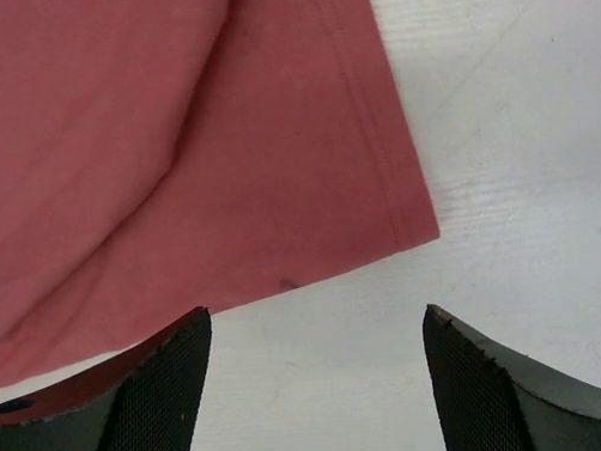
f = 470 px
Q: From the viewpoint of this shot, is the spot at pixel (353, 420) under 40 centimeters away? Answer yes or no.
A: yes
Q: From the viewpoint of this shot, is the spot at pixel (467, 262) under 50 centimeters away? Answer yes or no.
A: yes
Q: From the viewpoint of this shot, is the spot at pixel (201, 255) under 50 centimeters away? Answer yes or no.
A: yes
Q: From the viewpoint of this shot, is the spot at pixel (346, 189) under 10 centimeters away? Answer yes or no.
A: no
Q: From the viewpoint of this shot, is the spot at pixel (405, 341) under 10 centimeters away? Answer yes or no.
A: no
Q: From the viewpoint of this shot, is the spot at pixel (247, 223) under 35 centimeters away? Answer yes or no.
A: yes
